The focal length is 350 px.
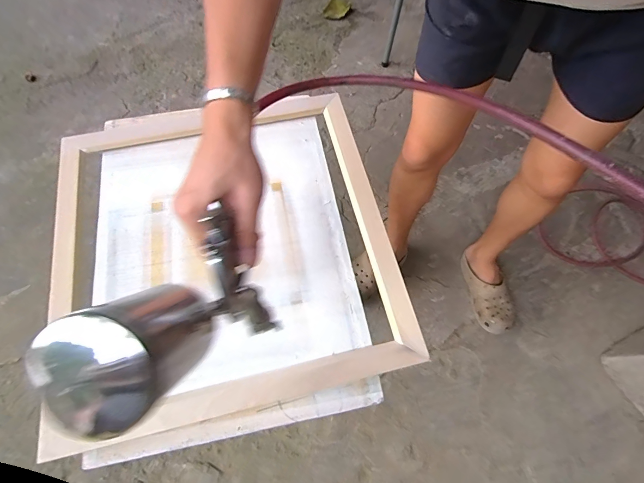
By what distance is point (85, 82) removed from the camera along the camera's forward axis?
1.387 m

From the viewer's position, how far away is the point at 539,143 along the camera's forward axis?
0.604 m

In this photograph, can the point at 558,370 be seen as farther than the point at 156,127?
Yes

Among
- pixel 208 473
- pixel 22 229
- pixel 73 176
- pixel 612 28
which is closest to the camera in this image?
pixel 612 28

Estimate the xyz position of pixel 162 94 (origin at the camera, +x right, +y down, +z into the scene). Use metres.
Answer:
(-0.614, -0.566, 1.331)

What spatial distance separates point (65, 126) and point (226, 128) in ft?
4.396

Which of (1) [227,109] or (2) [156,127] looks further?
(2) [156,127]

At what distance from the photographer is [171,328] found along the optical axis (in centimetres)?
25.3

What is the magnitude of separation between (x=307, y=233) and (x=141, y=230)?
276 millimetres

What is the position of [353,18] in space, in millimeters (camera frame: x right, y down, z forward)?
(144, -1025, 1592)

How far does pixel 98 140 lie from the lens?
643 mm

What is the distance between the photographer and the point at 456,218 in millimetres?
1109

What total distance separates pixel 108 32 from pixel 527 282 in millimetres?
1925

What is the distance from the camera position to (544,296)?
1014 millimetres

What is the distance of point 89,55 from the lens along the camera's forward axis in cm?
145.6

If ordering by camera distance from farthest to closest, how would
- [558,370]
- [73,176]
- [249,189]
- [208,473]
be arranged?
[558,370] > [208,473] > [73,176] > [249,189]

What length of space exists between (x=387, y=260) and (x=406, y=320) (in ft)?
0.322

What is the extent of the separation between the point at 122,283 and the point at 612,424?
3.793ft

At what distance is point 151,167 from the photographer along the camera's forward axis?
634 millimetres

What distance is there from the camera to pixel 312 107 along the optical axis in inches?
27.11

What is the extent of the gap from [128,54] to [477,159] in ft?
4.669

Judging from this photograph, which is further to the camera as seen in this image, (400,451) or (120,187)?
(400,451)

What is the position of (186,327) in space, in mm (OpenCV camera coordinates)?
(-105, 66, 267)
